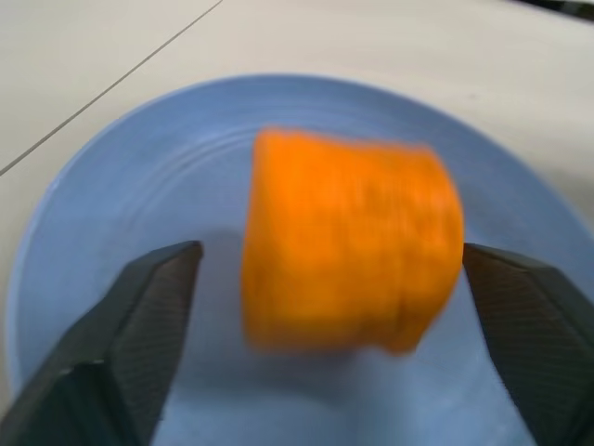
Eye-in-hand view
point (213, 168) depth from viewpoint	164 mm.
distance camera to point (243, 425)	100 mm.
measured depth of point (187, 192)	154 mm.
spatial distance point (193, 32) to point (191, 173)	166 mm.
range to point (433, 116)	185 mm.
